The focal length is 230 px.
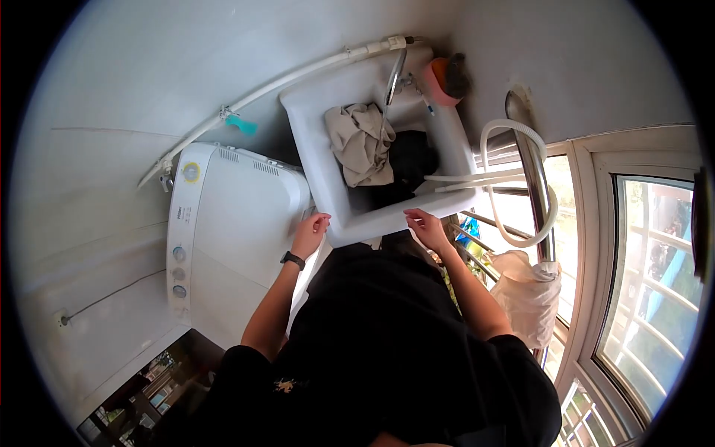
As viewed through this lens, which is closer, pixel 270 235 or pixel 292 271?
pixel 292 271

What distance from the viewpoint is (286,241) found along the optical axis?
64.8 cm

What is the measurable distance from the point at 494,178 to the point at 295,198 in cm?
57.8

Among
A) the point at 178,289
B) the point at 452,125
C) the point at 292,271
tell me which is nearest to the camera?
the point at 292,271

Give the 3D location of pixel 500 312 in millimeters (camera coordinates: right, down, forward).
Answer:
(293, 182, 385)

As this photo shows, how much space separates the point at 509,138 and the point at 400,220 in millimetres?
420

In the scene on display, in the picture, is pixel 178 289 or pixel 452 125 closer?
pixel 452 125

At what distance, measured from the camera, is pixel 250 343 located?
1.274 feet

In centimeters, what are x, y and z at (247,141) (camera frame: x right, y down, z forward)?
(-46.2, -34.6, 83.0)

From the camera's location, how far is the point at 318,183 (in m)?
0.726

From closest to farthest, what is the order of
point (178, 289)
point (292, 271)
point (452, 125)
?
point (292, 271) → point (452, 125) → point (178, 289)

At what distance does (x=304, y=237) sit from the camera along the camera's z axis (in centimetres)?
56.3

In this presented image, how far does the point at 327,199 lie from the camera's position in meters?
0.737

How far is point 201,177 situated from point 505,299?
1008 mm

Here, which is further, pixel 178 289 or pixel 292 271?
pixel 178 289

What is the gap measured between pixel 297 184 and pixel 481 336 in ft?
1.974

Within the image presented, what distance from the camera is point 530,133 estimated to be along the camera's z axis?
339mm

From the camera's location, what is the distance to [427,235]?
55.0 cm

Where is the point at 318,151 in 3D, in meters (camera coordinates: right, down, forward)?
(-0.140, -0.254, 0.757)

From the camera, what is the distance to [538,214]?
375 millimetres

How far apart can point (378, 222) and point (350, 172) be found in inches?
9.83

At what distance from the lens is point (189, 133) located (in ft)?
1.803

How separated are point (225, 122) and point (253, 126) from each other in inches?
5.80
